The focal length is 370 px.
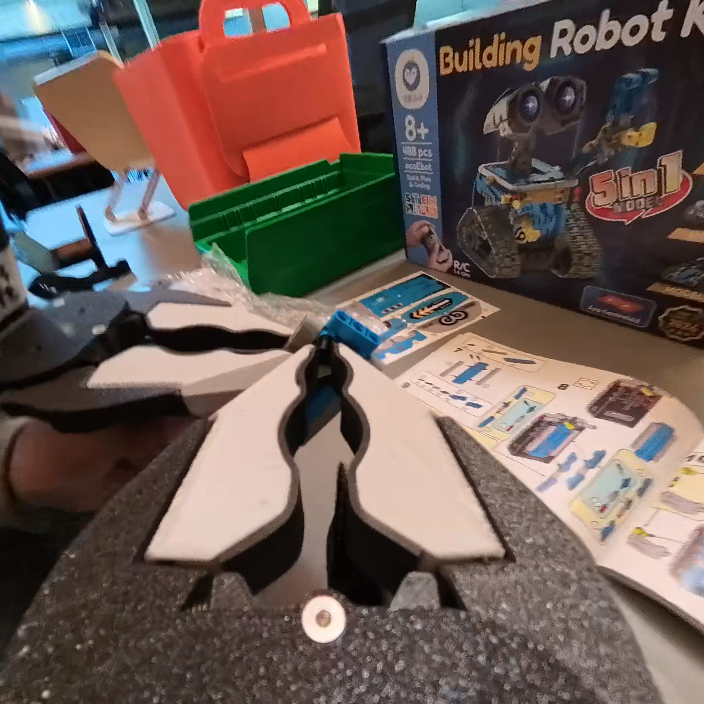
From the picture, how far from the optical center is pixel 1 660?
0.16m

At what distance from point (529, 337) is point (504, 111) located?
0.612 ft

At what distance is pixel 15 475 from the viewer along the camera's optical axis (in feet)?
0.58

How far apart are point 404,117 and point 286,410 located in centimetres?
40.1

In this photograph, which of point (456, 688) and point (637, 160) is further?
point (637, 160)

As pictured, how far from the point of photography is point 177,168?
708 mm

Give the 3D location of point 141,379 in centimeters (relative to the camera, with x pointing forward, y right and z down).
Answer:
(14.1, -8.5, 1.2)

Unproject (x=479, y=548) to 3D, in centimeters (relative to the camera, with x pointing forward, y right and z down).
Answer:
(6.3, 2.2, 3.5)

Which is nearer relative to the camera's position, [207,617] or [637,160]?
[207,617]

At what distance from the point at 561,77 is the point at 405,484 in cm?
33.1

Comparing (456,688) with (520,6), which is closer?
(456,688)

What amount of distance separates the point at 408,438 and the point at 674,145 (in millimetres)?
295

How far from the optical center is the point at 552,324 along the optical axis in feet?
1.18

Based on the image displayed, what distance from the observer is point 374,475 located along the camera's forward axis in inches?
3.04

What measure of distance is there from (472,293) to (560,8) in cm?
22.1

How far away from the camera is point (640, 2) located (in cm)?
24.1

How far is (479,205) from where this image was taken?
15.22 inches

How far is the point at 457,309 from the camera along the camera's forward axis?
40.2 centimetres

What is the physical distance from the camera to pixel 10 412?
0.444 ft

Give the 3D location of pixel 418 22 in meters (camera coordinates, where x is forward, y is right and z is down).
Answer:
(4.211, 0.665, -3.378)

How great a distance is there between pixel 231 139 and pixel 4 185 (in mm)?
2903
